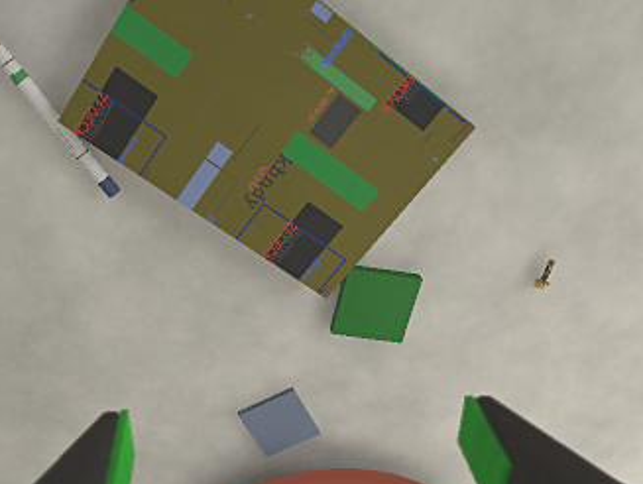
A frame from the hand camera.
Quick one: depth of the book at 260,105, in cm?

36.6 cm.

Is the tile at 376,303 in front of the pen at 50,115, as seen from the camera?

No.

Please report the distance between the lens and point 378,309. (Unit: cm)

44.1 cm.

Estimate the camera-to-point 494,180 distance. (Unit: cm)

42.6 cm.

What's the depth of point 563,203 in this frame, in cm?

44.0 cm.

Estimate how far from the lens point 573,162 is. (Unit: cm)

42.9 cm.

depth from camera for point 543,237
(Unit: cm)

44.7 cm.

